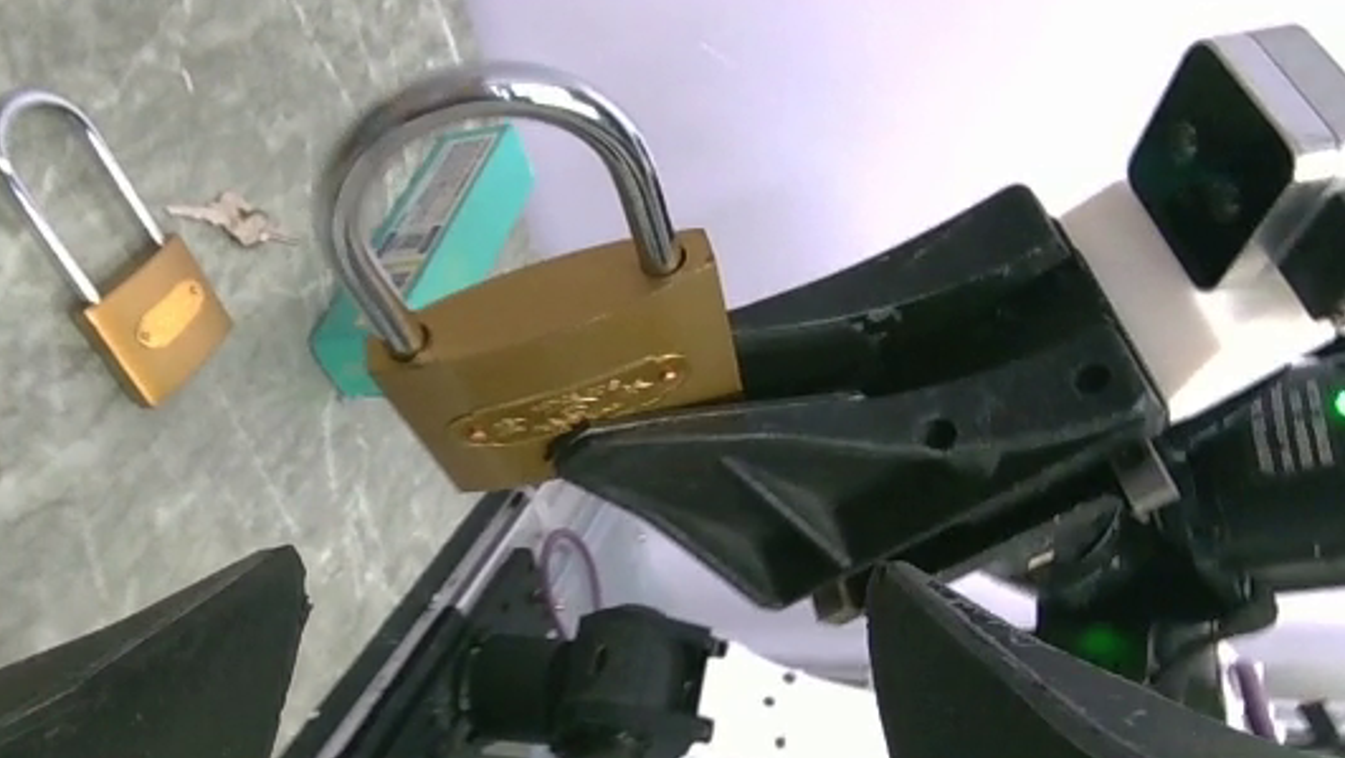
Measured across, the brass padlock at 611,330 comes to 5.7 centimeters.
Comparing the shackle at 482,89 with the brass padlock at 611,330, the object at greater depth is the brass padlock.
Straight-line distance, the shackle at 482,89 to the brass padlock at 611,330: 5.6 centimeters.
